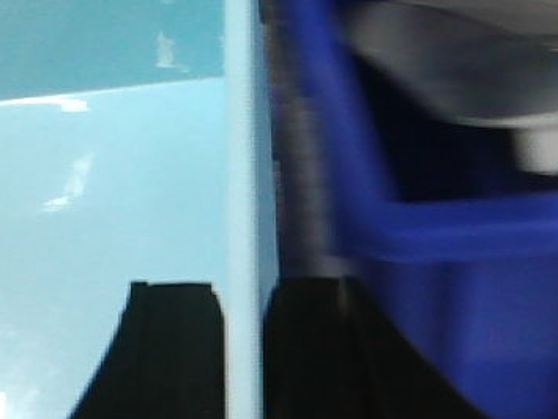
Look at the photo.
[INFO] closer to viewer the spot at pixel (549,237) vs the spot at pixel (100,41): spot at pixel (100,41)
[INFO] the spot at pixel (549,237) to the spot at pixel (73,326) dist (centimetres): 17.7
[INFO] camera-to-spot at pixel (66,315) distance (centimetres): 23.3
